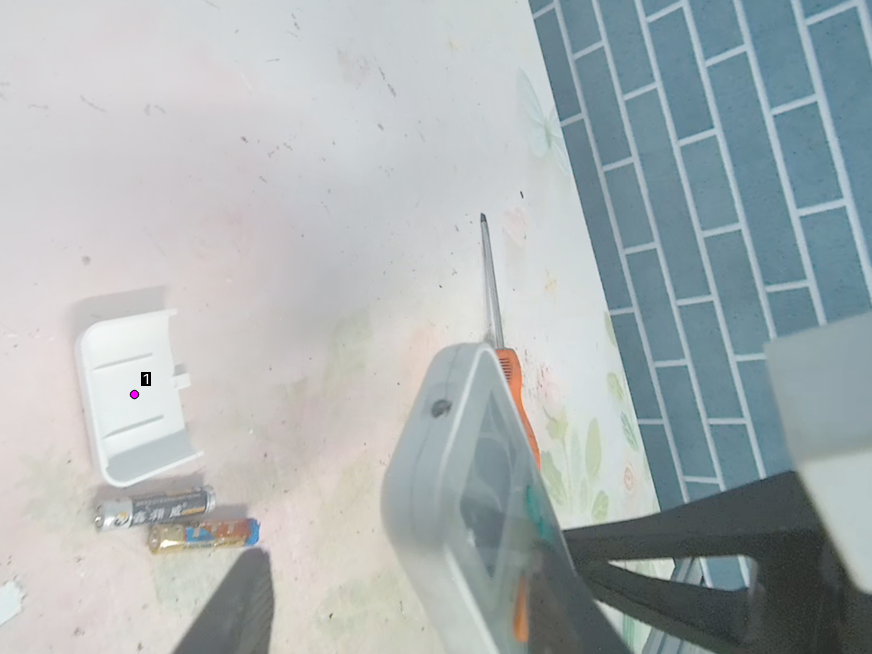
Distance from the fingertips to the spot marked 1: 152 millimeters.
